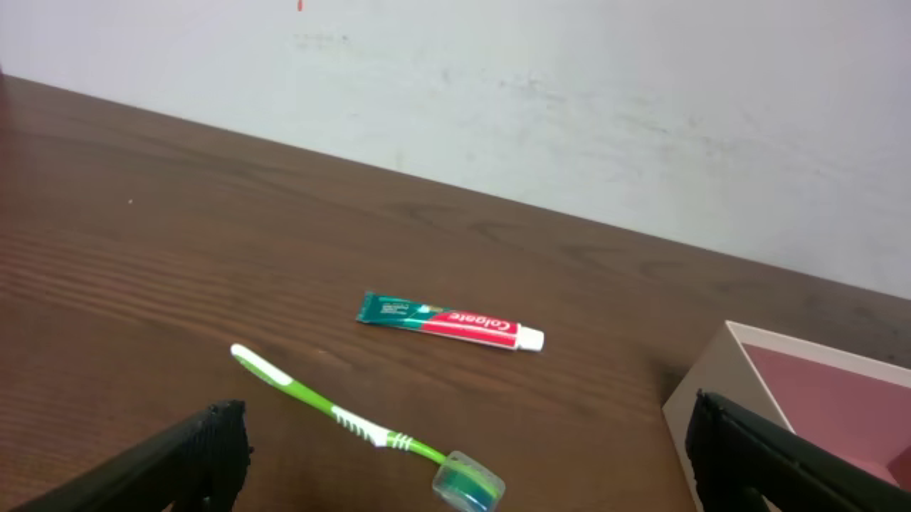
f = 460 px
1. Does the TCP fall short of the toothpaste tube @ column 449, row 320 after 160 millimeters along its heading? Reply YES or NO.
YES
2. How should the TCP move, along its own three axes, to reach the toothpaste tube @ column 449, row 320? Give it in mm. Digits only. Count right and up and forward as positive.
[-8, -134, 235]
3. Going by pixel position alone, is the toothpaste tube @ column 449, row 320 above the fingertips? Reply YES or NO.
YES
